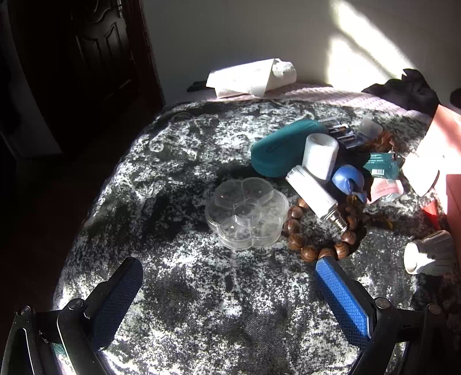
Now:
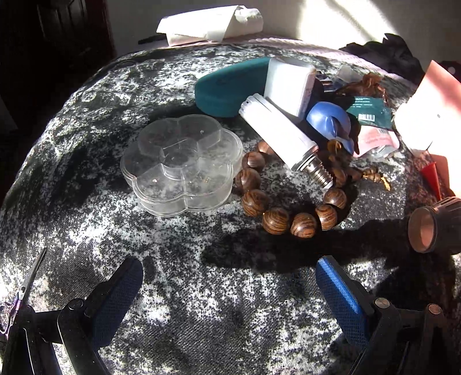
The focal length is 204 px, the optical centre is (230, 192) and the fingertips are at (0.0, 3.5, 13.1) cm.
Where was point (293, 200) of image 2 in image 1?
[321, 239]
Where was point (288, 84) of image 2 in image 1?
[319, 159]
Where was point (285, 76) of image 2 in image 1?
[317, 153]
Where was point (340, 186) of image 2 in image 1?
[353, 228]
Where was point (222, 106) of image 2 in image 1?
[272, 170]
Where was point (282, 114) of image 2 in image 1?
[314, 180]
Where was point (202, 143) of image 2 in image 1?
[260, 200]
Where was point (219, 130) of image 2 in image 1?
[271, 191]
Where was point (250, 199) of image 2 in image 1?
[293, 239]
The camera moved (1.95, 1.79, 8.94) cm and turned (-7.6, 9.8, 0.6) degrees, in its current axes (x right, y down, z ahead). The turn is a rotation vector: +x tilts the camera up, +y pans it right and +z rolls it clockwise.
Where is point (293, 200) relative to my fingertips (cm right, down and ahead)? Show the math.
In image 1: (321, 239)
Lens distortion: too large to triangulate
Depth ≈ 16.0 cm
Right of the camera ≈ 5.2 cm
Down from the camera ≈ 0.6 cm
Offset = (right, down, depth) − fingertips = (5.2, 0.6, 16.0) − (0.0, 3.5, 13.1) = (5.2, -2.9, 2.9) cm
Between the fingers? no
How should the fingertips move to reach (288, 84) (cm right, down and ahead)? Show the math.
In image 1: (319, 159)
Lens distortion: too large to triangulate
Depth ≈ 15.1 cm
Right of the camera ≈ 4.9 cm
Down from the camera ≈ -9.2 cm
Offset = (right, down, depth) − fingertips = (4.9, -9.2, 15.1) − (0.0, 3.5, 13.1) = (4.9, -12.7, 2.0) cm
Between the fingers? no
